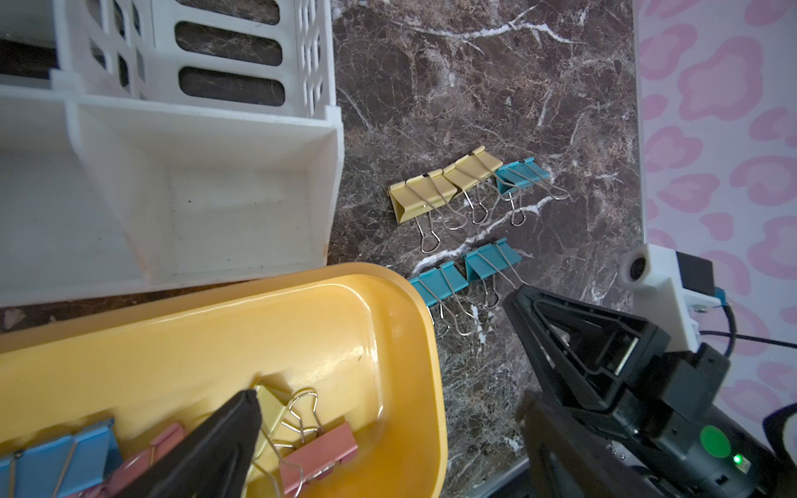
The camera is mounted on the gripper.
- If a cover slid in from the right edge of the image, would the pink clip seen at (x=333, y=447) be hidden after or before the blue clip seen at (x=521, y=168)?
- after
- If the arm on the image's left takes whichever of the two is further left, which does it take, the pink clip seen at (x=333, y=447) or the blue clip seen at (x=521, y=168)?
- the pink clip
